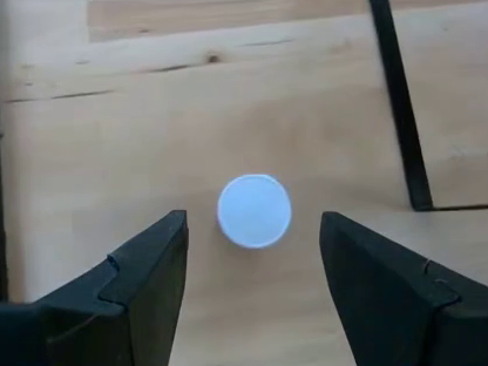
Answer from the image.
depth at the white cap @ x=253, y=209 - 134 millimetres
